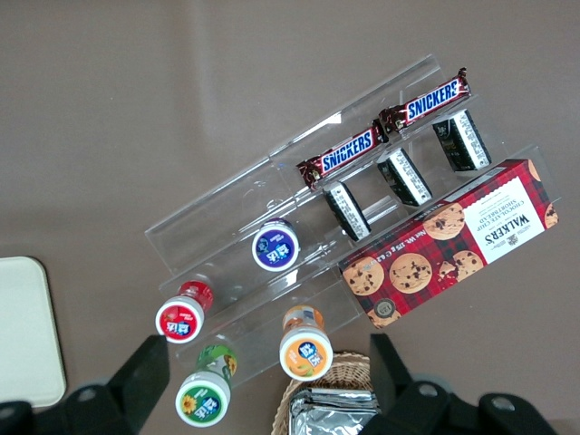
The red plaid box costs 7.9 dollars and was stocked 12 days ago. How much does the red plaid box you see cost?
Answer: The red plaid box costs 7.9 dollars.
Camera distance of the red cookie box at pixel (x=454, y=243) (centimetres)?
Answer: 41.3 cm.
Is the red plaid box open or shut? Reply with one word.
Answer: Shut
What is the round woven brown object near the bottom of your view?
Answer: A wicker basket
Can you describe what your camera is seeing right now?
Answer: A clear tiered stand holds chocolate bars, small black-and-white packs and small white bottles, with a red box of cookies leaning on it and a silver foil packet in a woven basket in front.
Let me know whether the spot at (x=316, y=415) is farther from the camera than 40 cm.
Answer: Yes.
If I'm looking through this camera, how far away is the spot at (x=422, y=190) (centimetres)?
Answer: 41.6 cm.
